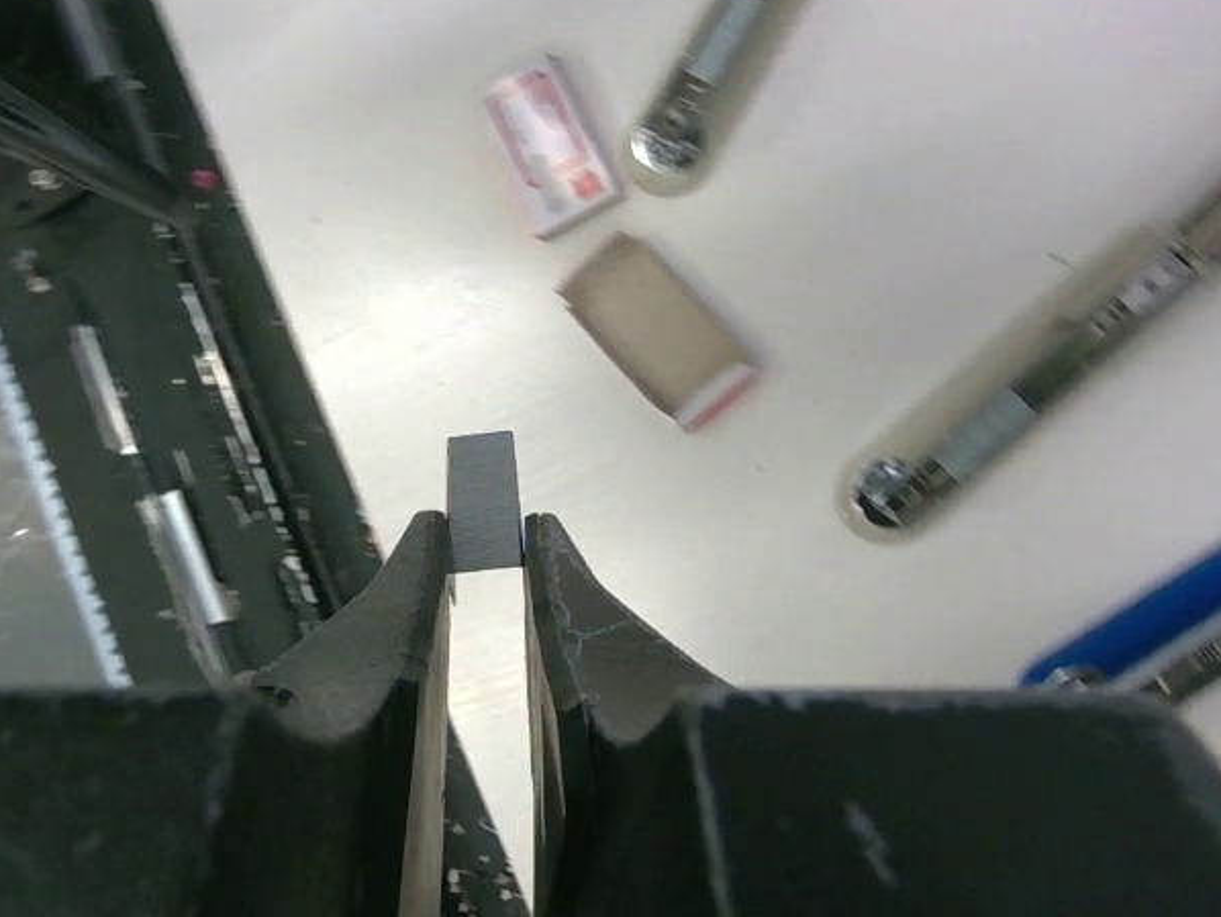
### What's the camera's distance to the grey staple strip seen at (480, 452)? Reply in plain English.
Looking through the camera, the grey staple strip seen at (480, 452) is about 158 mm away.

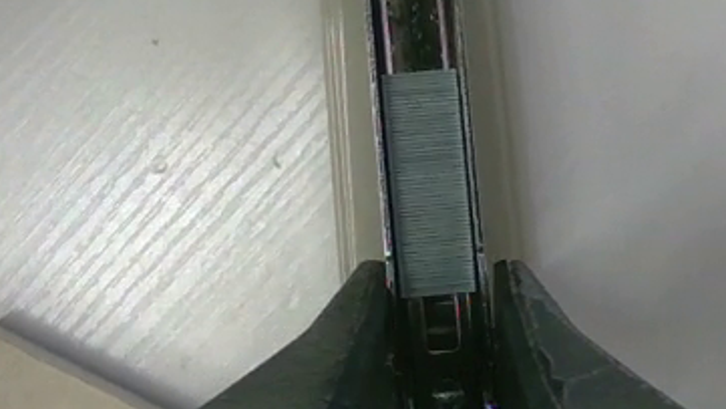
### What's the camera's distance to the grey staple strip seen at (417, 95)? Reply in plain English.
Looking through the camera, the grey staple strip seen at (417, 95) is about 135 mm away.

